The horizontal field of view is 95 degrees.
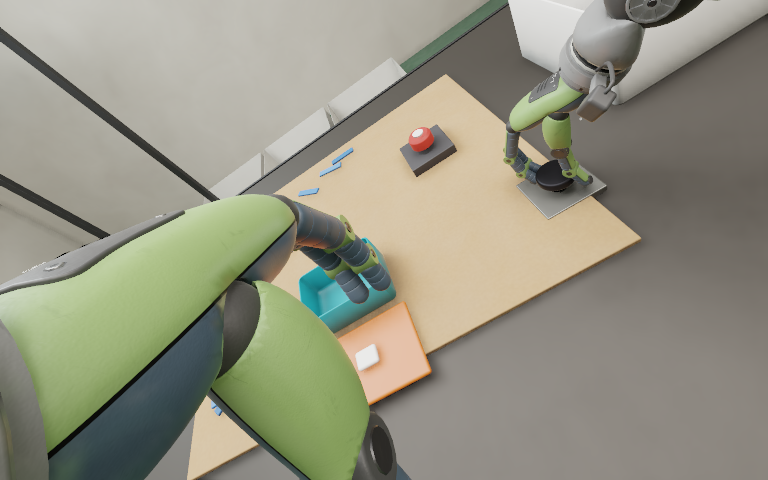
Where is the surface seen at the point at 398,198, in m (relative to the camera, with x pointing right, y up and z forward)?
(0.027, 0.078, 0.663)

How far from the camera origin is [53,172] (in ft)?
8.420

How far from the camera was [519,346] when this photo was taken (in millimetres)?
417

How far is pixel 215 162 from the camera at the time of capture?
9.272 feet

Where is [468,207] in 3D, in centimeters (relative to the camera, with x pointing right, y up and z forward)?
(13.6, 5.2, 56.5)

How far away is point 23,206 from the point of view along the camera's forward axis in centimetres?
267.0

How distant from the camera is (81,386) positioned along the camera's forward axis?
1.81 inches

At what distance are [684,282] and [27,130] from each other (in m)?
3.447

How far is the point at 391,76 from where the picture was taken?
2.493 m

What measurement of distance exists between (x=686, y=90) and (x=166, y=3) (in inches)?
104.73

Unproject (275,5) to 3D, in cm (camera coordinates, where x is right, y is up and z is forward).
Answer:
(-69.6, 150.5, 225.2)

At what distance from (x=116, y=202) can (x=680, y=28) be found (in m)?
3.483

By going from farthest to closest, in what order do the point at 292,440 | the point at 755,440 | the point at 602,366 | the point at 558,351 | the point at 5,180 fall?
the point at 5,180
the point at 558,351
the point at 602,366
the point at 755,440
the point at 292,440

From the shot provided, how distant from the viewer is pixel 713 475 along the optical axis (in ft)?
0.940

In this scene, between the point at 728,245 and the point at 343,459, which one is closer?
the point at 343,459

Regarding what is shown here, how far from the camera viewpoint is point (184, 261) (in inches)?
2.73

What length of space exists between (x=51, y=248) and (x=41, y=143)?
0.849 metres

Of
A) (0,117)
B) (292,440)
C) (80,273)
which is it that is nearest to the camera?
(80,273)

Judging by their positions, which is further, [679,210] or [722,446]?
[679,210]

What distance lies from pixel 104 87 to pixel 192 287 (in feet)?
9.996

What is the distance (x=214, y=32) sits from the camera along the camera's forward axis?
7.425ft

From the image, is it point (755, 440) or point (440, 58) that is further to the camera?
point (440, 58)

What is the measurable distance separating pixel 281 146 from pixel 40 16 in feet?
4.813
